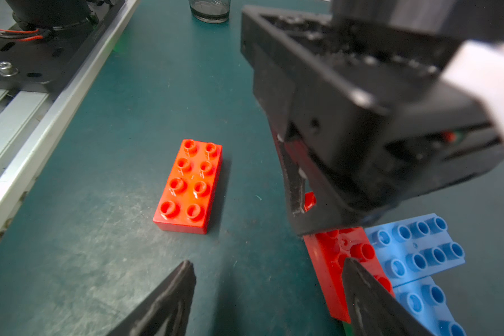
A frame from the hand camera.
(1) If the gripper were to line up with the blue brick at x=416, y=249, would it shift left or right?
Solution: right
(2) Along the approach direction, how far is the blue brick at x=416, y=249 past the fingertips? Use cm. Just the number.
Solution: 3.2
